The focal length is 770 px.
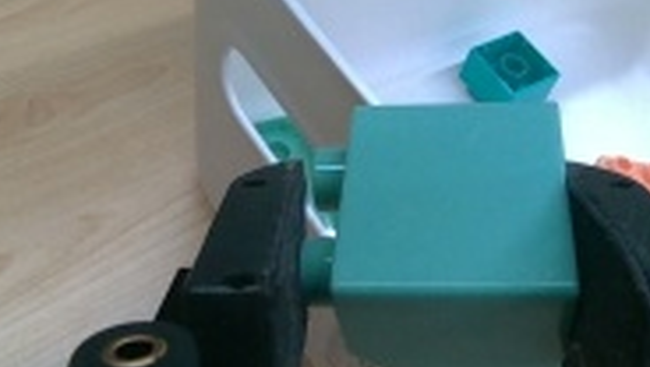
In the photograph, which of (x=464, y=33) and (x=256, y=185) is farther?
(x=464, y=33)

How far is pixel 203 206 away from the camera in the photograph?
30.9 centimetres

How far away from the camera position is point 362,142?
0.358 feet

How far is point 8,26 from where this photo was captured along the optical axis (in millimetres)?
346

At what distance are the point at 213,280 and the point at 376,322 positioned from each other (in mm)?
27

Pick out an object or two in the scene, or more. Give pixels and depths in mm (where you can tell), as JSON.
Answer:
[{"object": "teal block", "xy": [450, 245], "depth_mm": 94}, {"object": "orange brick", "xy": [637, 178]}]

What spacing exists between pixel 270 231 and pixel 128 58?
28.2cm

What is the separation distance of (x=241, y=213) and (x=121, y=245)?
21.5 cm

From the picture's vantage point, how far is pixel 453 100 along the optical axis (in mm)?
358

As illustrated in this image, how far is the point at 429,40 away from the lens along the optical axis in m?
0.358

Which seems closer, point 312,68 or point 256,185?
point 256,185

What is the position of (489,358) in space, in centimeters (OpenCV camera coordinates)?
(2.2, 2.3, 10.0)

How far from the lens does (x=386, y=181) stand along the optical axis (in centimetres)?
10.2

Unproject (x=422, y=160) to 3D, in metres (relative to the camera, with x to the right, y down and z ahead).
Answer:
(0.013, -0.003, 0.104)

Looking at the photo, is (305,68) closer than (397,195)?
No

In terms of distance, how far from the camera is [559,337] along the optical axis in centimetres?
9.4

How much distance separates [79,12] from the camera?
14.08 inches

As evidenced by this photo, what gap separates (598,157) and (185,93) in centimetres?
18.4
